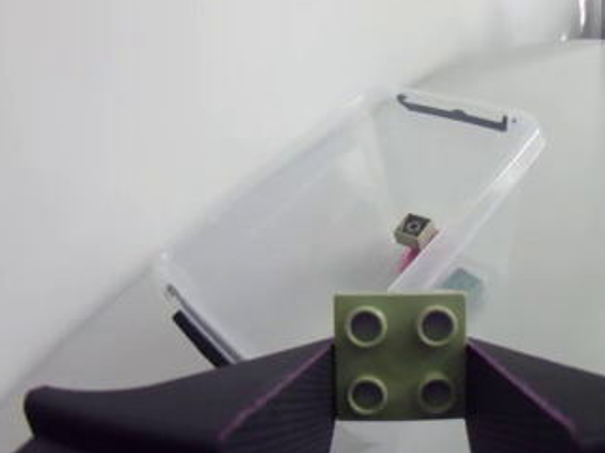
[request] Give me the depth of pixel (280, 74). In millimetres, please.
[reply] 628 millimetres
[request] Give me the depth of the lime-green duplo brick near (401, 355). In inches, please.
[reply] 3.8 inches
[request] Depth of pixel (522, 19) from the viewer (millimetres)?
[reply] 873 millimetres
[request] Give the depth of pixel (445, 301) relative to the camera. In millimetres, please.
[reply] 95 millimetres
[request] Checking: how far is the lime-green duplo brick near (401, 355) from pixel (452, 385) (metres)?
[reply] 0.014 metres
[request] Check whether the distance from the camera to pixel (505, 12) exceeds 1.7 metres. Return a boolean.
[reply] false
